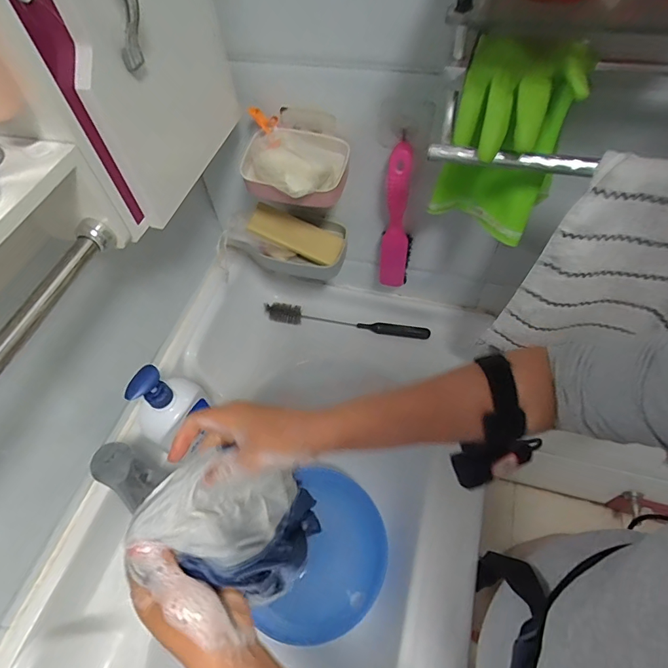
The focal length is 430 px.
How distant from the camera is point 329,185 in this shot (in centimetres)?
51.2

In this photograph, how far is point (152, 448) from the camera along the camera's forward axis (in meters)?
0.59

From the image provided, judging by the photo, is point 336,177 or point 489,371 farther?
point 336,177

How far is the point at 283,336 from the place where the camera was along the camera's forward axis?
75.8 cm

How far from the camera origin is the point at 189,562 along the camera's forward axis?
0.33 metres

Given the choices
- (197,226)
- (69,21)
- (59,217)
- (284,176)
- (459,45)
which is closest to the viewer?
(69,21)

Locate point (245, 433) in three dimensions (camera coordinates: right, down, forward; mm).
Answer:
(-68, 77, 332)

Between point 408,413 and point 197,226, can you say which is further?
point 197,226

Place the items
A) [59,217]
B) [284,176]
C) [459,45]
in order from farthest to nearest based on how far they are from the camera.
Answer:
[284,176] > [59,217] > [459,45]

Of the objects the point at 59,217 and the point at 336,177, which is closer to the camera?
the point at 59,217

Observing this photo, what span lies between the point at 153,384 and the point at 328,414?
267 millimetres

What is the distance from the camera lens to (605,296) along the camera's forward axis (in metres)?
0.47

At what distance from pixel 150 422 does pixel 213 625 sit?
12.37 inches

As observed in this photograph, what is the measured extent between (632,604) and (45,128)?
0.50 m

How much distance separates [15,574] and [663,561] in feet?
1.99

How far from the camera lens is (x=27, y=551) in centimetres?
49.1

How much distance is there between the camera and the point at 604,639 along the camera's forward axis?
0.871 ft

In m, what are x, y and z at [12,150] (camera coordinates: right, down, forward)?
(-0.240, -0.137, 0.321)

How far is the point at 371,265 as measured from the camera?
721 millimetres

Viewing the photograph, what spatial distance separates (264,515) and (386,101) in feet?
1.49

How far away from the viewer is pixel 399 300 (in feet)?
2.48

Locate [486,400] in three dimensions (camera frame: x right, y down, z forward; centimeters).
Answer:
(12.8, 5.6, 36.1)

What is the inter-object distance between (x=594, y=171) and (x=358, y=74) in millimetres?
265
